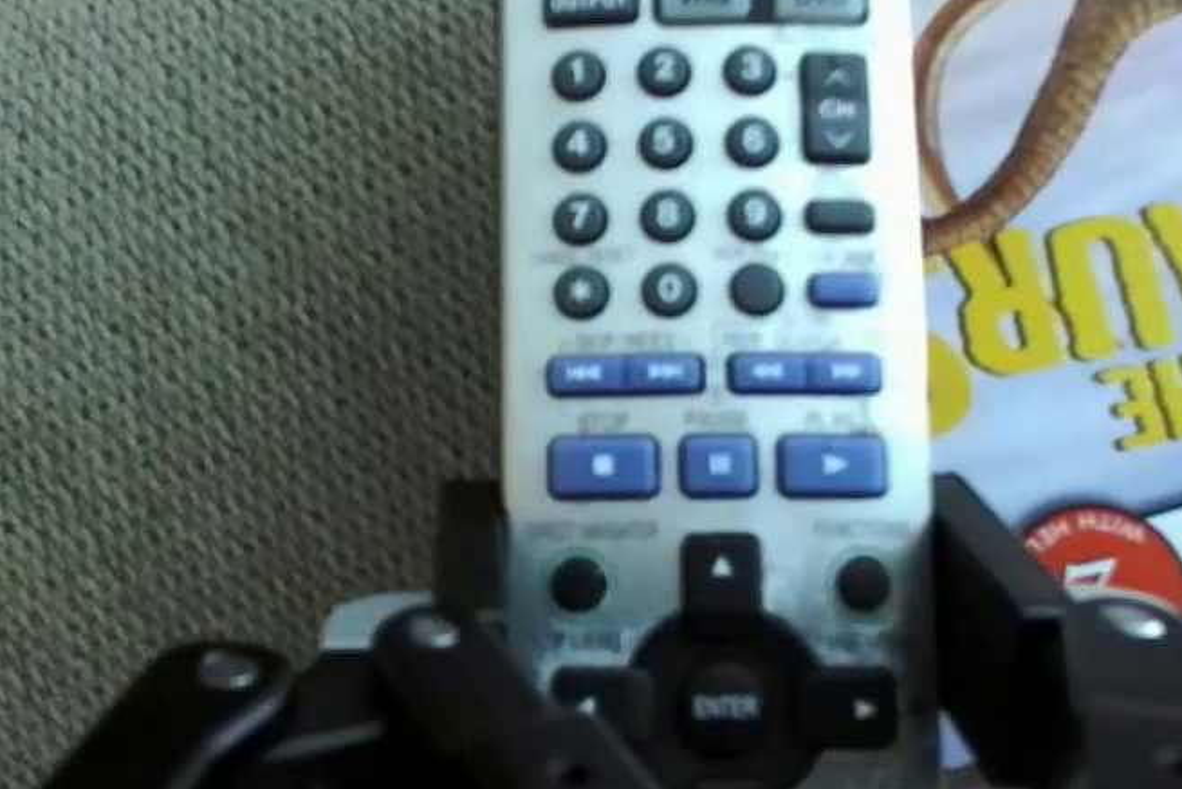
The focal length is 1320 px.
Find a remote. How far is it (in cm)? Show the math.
Pixel: (713, 259)
Endpoints: (503, 308), (923, 295)
Size in pixels = √((923 − 503)² + (308 − 295)²) = 420 px
Physical size ≈ 5.0 cm
Distance from the camera = focal length × physical size ÷ size in pixels = 1320 × 5.0 ÷ 420 = 15.7 cm
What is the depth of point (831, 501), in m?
0.153
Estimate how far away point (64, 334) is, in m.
0.203
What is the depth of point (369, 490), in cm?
20.2
